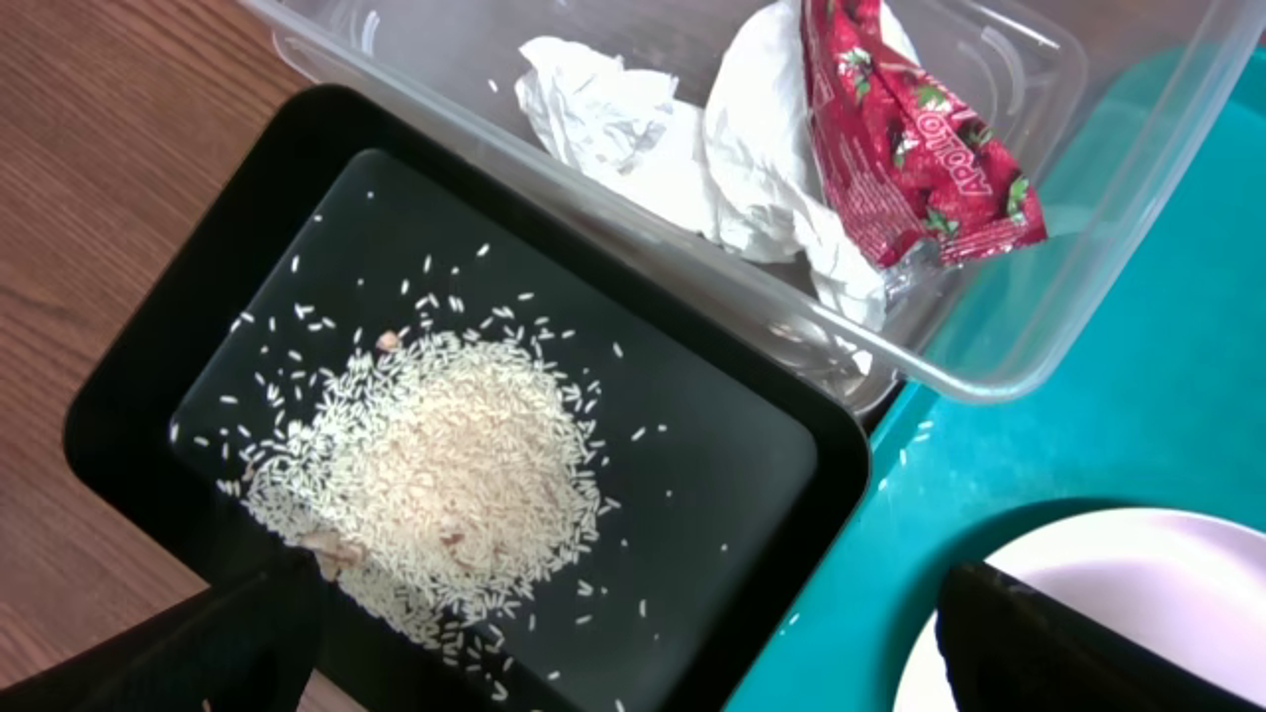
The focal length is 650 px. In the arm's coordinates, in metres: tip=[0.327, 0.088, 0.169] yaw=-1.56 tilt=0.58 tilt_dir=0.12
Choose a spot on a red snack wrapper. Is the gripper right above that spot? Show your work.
Red snack wrapper: pixel (924, 180)
Spot straight below the gripper: (661, 491)
Gap right in the image ≈ 0.087 m
Gap up in the image ≈ 0.106 m
Image right, in the arm's axes = (cos(yaw), sin(yaw)) = (cos(-1.56), sin(-1.56)) = (0.011, -1.000)
Image up, in the arm's axes = (-sin(yaw), cos(yaw)) = (1.000, 0.011)
Move = gap right · image right + gap up · image up = 0.087 · (0.011, -1.000) + 0.106 · (1.000, 0.011) = (0.107, -0.086) m
Target = tip + move = (0.327, 0.088) + (0.107, -0.086) = (0.434, 0.002) m
Distance to move = √(0.107² + (-0.086)²) = 0.137 m
Lined up (within 0.02 m)? 0.137 ≥ 0.02, so no
